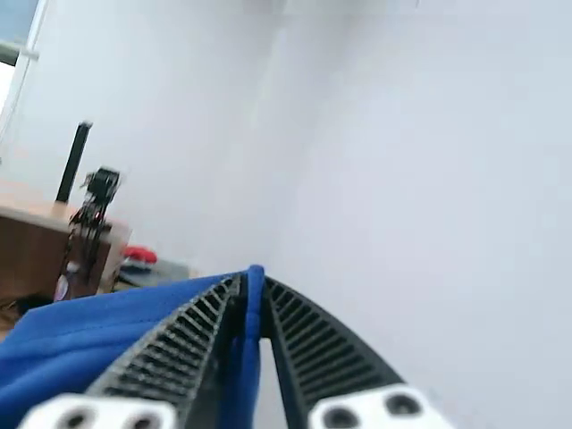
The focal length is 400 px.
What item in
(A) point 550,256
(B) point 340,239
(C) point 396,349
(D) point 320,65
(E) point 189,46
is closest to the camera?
(A) point 550,256

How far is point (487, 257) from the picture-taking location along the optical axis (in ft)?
2.084

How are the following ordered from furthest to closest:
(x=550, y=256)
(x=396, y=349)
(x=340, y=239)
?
(x=340, y=239) > (x=396, y=349) > (x=550, y=256)

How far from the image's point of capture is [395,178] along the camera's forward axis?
0.864 metres

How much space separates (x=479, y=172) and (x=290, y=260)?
0.578m

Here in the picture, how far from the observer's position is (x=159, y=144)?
64.87 inches

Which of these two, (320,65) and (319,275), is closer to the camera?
(319,275)

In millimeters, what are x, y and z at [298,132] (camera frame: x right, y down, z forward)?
(54, -243, 1295)

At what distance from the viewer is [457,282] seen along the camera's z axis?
670mm

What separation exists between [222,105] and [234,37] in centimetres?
26.9

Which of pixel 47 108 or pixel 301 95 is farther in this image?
pixel 47 108

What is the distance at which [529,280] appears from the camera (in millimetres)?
572

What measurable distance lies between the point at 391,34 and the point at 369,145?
0.289 meters

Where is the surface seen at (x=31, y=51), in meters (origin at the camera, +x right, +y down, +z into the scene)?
(-0.992, -0.626, 1.617)

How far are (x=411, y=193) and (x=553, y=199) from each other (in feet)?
0.884

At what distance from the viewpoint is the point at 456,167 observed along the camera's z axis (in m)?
0.735

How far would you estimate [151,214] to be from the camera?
165.6cm

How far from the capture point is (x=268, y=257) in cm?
124.9

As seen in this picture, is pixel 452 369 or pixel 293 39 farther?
pixel 293 39

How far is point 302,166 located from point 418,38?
0.463 metres

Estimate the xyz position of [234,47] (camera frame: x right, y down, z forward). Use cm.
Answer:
(-18.5, -64.0, 162.0)

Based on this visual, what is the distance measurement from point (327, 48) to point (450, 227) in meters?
0.789

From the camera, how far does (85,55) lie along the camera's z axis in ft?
5.342
